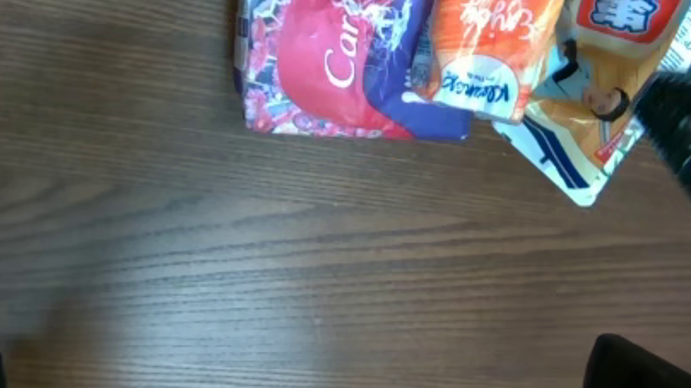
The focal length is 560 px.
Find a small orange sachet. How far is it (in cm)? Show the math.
Position in the image: (496, 23)
Opposite edges: (436, 5), (555, 39)
Apparent size = √((555 − 436)² + (39 − 5)²) = 124 px
Real size ≈ 5.1 cm
Depth = focal length × real size ÷ apparent size = 560 × 5.1 ÷ 124 = 23.0 cm
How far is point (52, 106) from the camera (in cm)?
30.7
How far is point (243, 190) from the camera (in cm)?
33.5
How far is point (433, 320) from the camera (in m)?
0.380
